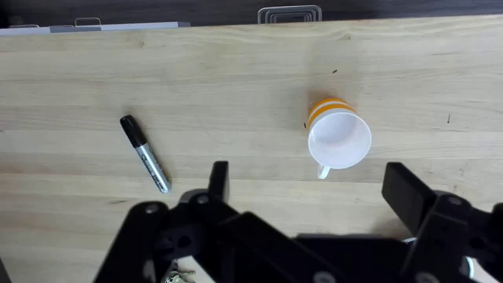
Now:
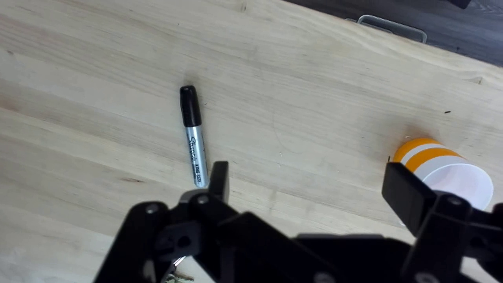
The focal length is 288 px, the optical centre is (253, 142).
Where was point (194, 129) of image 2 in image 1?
[142, 147]
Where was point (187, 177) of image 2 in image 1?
[155, 187]
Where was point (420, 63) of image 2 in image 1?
[293, 39]
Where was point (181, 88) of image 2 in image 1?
[120, 119]
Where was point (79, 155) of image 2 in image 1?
[74, 193]
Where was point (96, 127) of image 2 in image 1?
[77, 168]
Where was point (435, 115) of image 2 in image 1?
[326, 77]
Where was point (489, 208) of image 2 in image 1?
[410, 143]
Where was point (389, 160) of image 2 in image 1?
[306, 126]
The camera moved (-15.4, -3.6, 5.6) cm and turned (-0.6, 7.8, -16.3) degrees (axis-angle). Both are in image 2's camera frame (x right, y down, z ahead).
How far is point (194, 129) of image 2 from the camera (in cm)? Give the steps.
Same point in image 1: (142, 147)
Lens distortion: small
Corrected for the turn = (142, 147) rotated by (0.6, -7.8, 16.3) degrees = (98, 105)
Disparity in x = 98 − 194 = -96 px
Pixels from centre = 98 − 253 = -155 px
Depth = (focal length × move right − pixels from centre × move ahead) / disparity = (288 × (-15.4) − (-155) × 5.6) / (-96) = (-4435.2 − (-868)) / (-96) = -3567.2 / (-96) = 37.2 cm
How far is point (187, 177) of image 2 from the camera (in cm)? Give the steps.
Same point in image 1: (155, 187)
Lens distortion: small
Corrected for the turn = (155, 187) rotated by (0.6, -7.8, 16.3) degrees = (100, 150)
Disparity in x = 100 − 187 = -87 px
Pixels from centre = 100 − 253 = -153 px
Depth = (focal length × move right − pixels from centre × move ahead) / disparity = (288 × (-15.4) − (-153) × 5.6) / (-87) = (-4435.2 − (-856.8)) / (-87) = -3578.4 / (-87) = 41.1 cm
